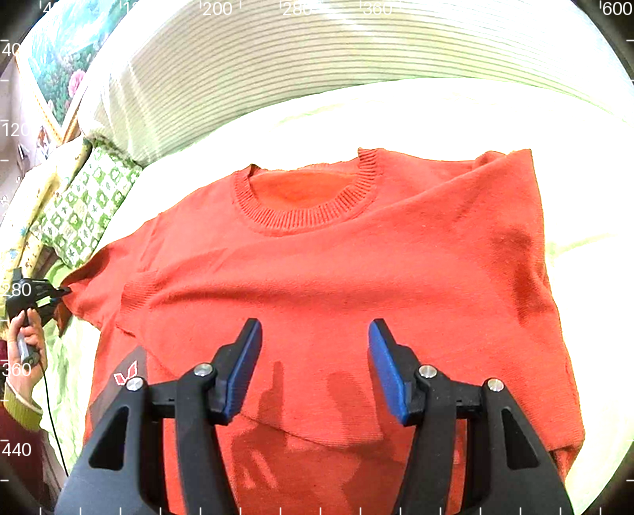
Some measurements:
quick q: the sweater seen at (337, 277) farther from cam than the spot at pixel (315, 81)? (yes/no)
no
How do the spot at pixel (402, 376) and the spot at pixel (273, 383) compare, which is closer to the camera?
the spot at pixel (402, 376)
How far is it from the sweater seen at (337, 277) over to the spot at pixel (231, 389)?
approximately 9.4 centimetres
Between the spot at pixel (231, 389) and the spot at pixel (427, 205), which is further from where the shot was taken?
the spot at pixel (427, 205)
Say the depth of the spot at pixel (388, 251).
approximately 14.9 centimetres
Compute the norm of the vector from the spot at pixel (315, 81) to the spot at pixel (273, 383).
approximately 34.3 centimetres
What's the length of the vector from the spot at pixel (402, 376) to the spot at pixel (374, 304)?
approximately 6.7 centimetres
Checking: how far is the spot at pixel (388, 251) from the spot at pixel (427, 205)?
approximately 4.4 centimetres
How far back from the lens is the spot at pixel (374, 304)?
approximately 13.7 centimetres
